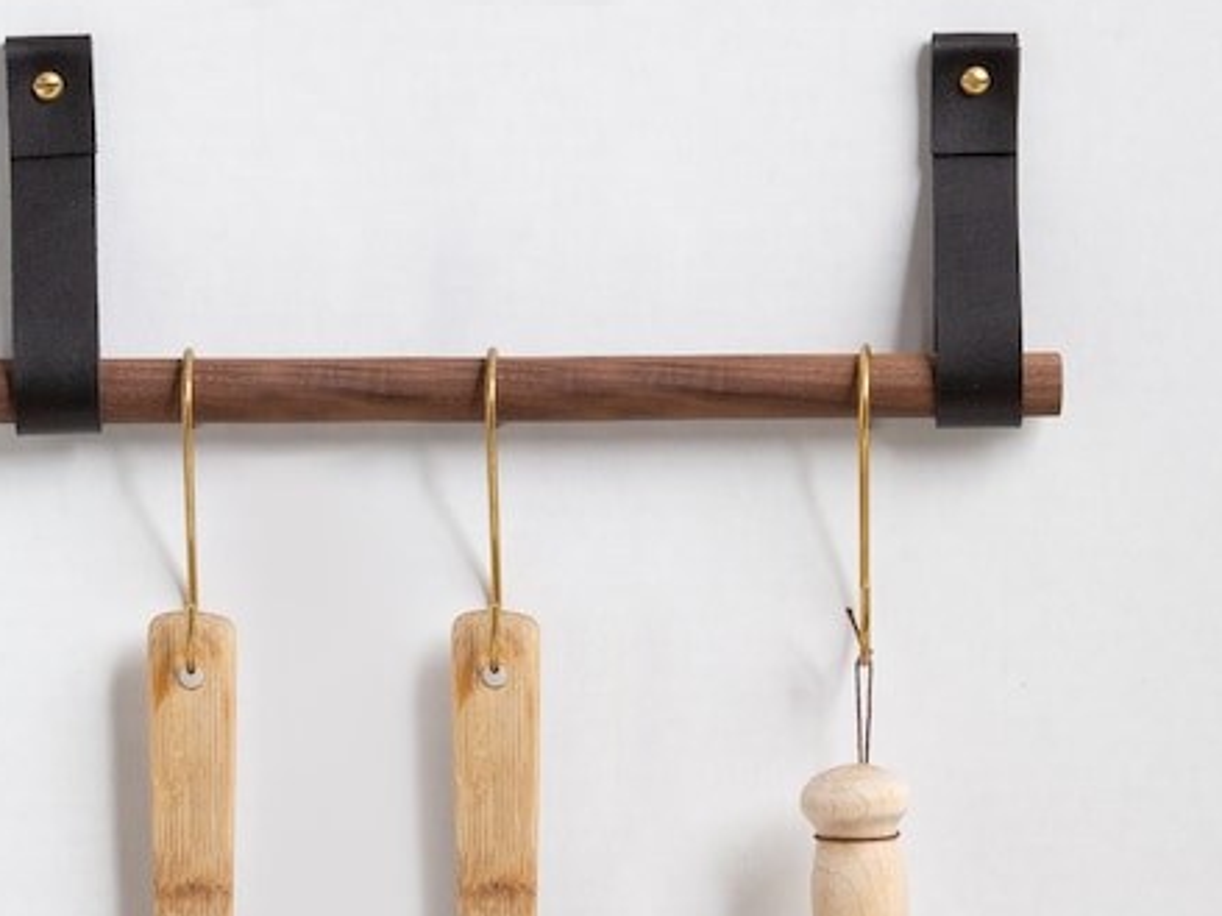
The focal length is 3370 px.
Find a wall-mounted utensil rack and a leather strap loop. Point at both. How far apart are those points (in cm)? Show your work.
Wall-mounted utensil rack: at (524, 385), depth ≈ 100.9 cm
Leather strap loop: at (54, 235), depth ≈ 102.0 cm
Difference across the image ≈ 15.0 cm
Depth difference = 102.0 - 100.9 = 1.1 cm
Total distance = √(difference across the image² + depth difference²) = √(15.0² + 1.1²) = 15.0 cm
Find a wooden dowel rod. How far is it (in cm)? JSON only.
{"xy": [516, 388], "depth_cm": 100.9}
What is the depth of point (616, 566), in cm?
103.5
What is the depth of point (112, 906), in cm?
104.3
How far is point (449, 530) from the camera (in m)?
1.036
